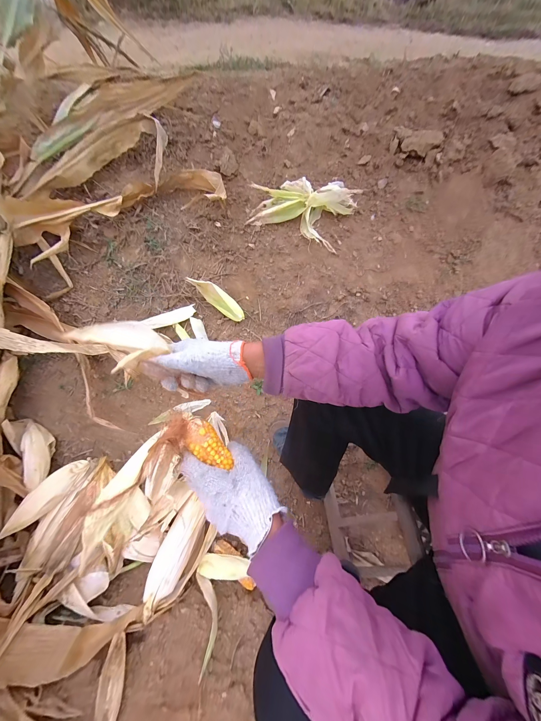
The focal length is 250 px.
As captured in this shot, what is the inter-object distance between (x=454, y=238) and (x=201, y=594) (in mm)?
1153

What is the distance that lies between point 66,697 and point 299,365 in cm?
69.8

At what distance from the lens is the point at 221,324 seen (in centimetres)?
73.6

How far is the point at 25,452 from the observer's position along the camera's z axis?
63.8 centimetres

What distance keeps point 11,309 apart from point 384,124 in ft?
4.092

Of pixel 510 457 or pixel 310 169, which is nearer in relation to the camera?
pixel 510 457

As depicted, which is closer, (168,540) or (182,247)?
(168,540)

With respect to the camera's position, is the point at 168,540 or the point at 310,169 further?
the point at 310,169

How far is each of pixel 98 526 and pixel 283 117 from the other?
1.111m

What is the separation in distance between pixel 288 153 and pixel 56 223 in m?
0.717

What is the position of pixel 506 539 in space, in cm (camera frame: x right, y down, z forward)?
(16.6, 12.6, 17.4)

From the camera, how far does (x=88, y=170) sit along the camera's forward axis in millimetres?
742

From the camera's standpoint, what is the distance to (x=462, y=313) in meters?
0.252

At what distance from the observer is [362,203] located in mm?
777

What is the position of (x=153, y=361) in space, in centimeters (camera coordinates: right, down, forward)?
(-14.0, 0.1, 29.6)

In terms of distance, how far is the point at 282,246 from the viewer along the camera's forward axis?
77.2cm

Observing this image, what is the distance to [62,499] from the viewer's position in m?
0.601

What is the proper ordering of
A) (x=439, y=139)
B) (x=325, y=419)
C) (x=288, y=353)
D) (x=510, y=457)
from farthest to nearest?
(x=439, y=139) > (x=325, y=419) > (x=288, y=353) > (x=510, y=457)

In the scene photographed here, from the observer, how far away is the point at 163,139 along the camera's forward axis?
69.2cm

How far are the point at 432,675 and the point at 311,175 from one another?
1062 millimetres

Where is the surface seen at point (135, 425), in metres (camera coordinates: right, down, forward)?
(-0.392, 0.188, 0.716)

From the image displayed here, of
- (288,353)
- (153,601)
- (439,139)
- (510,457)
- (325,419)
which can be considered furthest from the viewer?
(439,139)

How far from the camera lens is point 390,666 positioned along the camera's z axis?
19.0 centimetres
